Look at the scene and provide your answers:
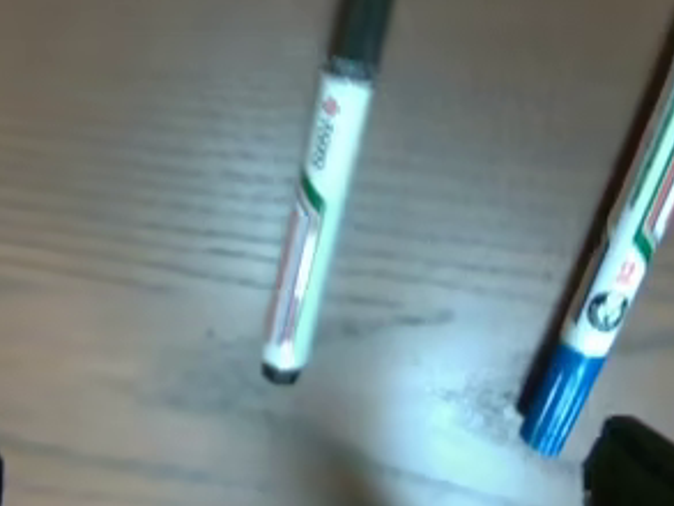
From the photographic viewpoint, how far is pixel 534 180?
22.2cm

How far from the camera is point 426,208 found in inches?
8.91

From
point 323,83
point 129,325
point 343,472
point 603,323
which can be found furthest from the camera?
point 343,472

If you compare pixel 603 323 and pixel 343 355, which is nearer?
pixel 603 323

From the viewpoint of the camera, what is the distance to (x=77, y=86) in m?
0.21

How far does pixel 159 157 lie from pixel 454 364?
115mm

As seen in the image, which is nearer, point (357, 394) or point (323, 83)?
point (323, 83)

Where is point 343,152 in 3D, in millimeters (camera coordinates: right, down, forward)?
(2, -27, 204)

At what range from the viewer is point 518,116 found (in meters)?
0.21

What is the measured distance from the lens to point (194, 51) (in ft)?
0.68

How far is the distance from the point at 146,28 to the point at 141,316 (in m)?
0.09

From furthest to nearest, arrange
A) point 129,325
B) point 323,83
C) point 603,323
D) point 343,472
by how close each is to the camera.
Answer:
point 343,472 > point 129,325 > point 603,323 > point 323,83

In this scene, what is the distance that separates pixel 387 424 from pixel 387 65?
12.1 cm

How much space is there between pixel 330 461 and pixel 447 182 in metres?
0.11

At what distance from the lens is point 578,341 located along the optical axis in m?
0.23

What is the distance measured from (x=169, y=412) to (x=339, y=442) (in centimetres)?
6.0

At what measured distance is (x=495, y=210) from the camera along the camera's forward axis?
22.6cm

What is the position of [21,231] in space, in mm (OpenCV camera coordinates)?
(-101, -7, 233)

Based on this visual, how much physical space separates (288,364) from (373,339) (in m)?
0.03

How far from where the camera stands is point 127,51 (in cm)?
20.8

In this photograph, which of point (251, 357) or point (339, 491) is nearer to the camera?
point (251, 357)

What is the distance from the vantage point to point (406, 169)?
22.1 centimetres

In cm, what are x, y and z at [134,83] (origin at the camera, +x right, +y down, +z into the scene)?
(-5.9, -4.9, 21.2)
